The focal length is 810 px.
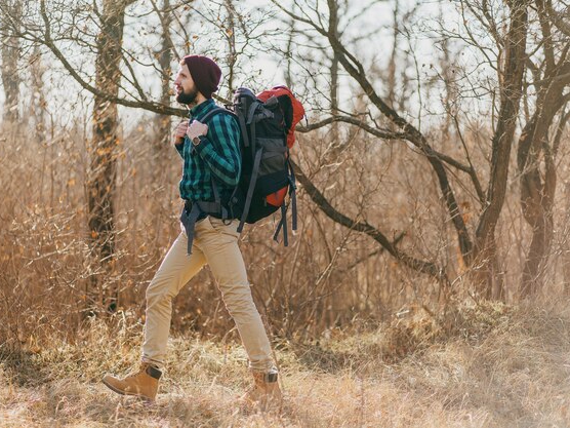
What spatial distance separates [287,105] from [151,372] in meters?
1.64

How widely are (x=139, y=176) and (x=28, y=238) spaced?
3.81 meters

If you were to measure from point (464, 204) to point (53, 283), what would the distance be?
359 cm

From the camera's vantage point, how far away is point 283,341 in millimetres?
6672

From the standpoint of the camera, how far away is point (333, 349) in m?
6.56

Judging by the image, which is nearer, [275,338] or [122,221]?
[275,338]

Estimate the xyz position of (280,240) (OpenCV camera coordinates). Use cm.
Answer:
(-5, 27, 812)

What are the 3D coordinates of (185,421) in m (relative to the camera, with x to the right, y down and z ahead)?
(-0.53, 1.10, 4.30)

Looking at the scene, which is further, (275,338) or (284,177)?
(275,338)

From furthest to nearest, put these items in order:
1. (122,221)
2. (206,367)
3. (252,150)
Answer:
(122,221), (206,367), (252,150)

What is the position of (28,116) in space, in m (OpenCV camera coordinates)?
(-2.71, -1.03, 8.52)

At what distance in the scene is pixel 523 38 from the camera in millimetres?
6240

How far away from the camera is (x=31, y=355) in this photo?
5679mm

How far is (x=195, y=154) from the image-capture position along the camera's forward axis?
425 centimetres

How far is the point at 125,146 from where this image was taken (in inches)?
351

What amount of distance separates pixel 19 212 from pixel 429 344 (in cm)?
371

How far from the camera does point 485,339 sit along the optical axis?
604 cm

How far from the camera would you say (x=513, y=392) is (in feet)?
17.0

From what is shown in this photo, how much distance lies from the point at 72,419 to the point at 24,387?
872 mm

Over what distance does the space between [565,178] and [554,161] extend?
0.21 m

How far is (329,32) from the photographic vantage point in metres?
7.17

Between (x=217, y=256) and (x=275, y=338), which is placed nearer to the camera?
(x=217, y=256)

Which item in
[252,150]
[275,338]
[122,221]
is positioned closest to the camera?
[252,150]
